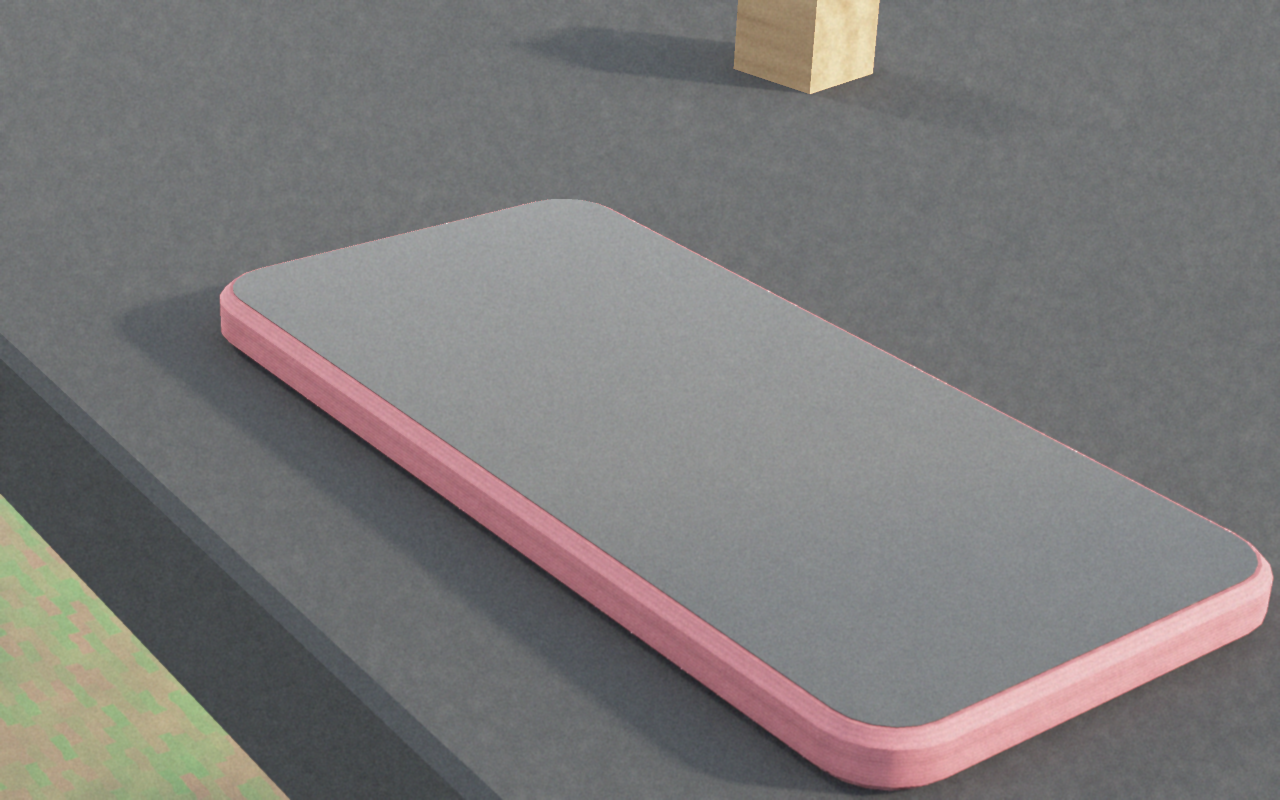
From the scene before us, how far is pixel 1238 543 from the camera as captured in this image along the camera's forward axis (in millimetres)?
294

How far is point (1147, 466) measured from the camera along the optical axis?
33.0cm

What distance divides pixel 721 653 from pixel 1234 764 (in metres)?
0.060

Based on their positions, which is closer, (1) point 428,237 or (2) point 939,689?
(2) point 939,689

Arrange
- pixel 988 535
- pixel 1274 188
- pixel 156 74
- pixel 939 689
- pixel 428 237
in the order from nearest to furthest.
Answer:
pixel 939 689
pixel 988 535
pixel 428 237
pixel 1274 188
pixel 156 74

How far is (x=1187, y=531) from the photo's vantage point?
11.67 inches

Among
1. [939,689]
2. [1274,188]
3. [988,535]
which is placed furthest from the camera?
[1274,188]

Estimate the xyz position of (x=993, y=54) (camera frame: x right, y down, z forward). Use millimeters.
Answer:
(77, -75, 500)

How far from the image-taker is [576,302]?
353mm

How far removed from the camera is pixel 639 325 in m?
0.346

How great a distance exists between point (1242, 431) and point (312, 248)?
155 mm

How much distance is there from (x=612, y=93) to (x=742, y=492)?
182mm

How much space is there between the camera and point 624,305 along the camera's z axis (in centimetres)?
35.2

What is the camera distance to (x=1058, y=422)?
342 mm

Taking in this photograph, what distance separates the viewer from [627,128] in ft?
1.469

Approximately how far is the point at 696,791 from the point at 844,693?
20 millimetres

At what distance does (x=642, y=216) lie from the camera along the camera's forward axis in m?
0.407

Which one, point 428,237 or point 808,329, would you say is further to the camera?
point 428,237

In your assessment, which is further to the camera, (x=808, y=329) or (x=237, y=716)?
(x=808, y=329)

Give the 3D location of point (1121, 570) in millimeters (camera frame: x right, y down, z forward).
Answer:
(60, 21, 287)

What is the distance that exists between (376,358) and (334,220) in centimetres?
7.4

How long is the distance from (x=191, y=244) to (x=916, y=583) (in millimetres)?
159

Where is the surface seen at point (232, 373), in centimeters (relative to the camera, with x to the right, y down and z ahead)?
(-6.1, -0.4, 34.4)
